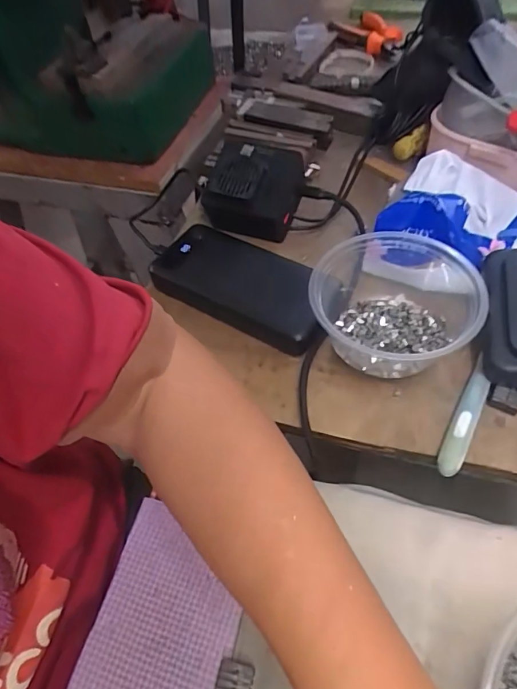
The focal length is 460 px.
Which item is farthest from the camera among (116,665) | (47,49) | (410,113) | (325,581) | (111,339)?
(47,49)

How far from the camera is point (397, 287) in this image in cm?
37.7

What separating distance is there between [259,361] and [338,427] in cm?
7.8

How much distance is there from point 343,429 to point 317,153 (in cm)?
32.3

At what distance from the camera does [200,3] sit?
140.4cm

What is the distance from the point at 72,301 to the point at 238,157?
25.9 cm

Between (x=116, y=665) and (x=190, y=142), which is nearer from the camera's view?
(x=116, y=665)

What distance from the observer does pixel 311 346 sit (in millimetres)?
349

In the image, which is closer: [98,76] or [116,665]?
[116,665]

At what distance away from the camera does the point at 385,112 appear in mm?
481

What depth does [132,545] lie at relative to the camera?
304 mm

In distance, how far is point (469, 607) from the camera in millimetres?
271

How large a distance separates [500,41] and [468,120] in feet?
0.211

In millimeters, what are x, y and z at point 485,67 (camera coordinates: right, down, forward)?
(209, -255, 419)

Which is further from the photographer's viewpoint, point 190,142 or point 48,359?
point 190,142

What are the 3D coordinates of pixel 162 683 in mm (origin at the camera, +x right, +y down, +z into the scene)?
(-55, 193, 259)

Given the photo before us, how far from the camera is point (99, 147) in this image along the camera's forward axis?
22.06 inches

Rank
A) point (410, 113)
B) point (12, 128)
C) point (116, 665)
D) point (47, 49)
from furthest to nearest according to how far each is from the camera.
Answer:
point (12, 128) → point (47, 49) → point (410, 113) → point (116, 665)

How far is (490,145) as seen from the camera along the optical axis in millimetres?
381

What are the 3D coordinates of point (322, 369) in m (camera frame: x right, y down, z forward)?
(0.049, 0.019, 0.344)

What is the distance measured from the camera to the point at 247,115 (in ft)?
1.668

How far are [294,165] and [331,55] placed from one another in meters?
0.322

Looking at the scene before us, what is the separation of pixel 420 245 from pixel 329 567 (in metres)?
0.250
